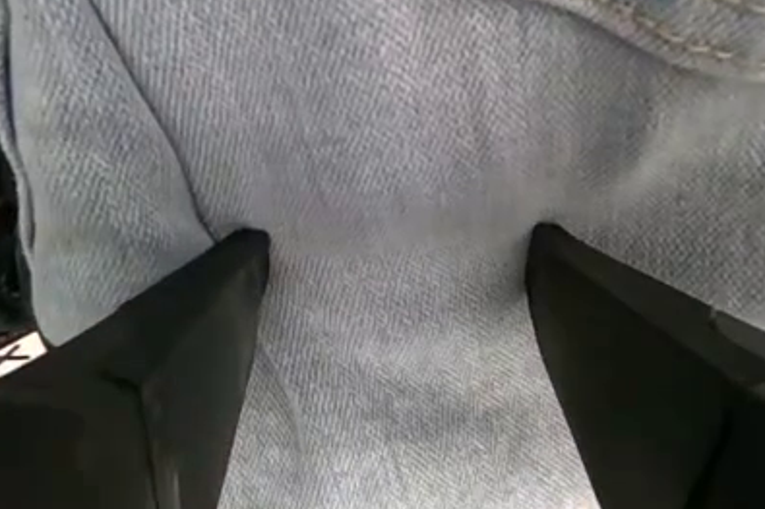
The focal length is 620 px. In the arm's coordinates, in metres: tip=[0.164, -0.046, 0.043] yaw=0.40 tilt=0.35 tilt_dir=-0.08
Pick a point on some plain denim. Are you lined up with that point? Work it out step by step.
Plain denim: pixel (388, 169)
Going straight down, the gripper lands at: (389, 273)
Error right in the picture ≈ -0.001 m
Error up in the picture ≈ 0.022 m
Picture right, in the arm's axes = (cos(yaw), sin(yaw)) = (cos(0.40), sin(0.40)) = (0.921, 0.389)
Picture up, in the arm's axes = (-sin(yaw), cos(yaw)) = (-0.389, 0.921)
Move = error right × picture right + error up × picture up = -0.001 × (0.921, 0.389) + 0.022 × (-0.389, 0.921) = (-0.009, 0.020) m
Goal = tip + move = (0.164, -0.046) + (-0.009, 0.020) = (0.155, -0.026) m
Length of the move = √((-0.009)² + 0.020²) = 0.022 m
Lined up (within 0.02 m)? 0.022 ≥ 0.02, so no
